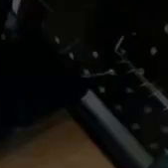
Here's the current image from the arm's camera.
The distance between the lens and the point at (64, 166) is 0.396 meters.
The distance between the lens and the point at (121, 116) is 0.404 meters.
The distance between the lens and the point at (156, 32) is 0.326 meters.
